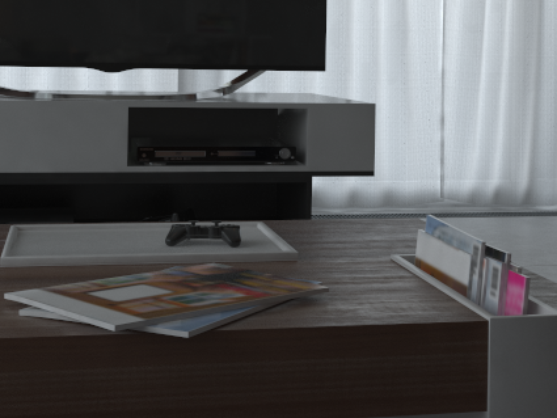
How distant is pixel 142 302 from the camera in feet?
4.31

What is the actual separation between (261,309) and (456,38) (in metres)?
3.66

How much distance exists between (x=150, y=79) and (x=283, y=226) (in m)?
2.75

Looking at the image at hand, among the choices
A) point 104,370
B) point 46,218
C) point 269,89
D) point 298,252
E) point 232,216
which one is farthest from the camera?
point 269,89

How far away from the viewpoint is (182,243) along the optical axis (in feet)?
5.82

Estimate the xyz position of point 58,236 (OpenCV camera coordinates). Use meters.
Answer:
(-0.34, 0.04, 1.82)

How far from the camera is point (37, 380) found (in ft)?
3.99

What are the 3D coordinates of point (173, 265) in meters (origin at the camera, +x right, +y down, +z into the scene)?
(-0.14, 0.07, 1.62)

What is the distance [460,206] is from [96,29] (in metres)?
2.21

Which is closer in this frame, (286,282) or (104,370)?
(104,370)

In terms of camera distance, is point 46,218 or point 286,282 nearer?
point 286,282

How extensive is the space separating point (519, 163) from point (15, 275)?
364cm

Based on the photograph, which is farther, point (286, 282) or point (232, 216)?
point (232, 216)

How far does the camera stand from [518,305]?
4.50 ft

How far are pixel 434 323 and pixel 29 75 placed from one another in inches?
137

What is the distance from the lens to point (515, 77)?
192 inches

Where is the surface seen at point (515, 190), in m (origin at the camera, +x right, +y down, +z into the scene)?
(1.01, -0.08, 4.91)

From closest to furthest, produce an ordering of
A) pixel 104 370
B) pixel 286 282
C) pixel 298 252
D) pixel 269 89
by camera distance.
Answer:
pixel 104 370
pixel 286 282
pixel 298 252
pixel 269 89

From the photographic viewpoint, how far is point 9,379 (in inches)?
47.7

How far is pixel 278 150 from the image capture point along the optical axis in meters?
3.17

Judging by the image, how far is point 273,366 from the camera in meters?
1.26

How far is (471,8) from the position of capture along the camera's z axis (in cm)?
479

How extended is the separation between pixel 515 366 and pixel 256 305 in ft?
0.97
